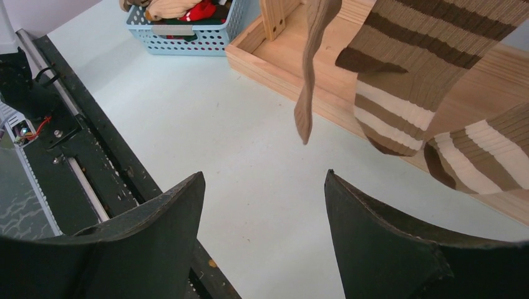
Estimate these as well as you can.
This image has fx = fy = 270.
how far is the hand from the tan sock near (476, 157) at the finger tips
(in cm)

22.0 centimeters

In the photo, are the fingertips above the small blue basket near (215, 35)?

no

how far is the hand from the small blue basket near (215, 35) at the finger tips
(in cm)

42.1 centimeters

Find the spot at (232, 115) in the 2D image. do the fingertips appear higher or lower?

lower

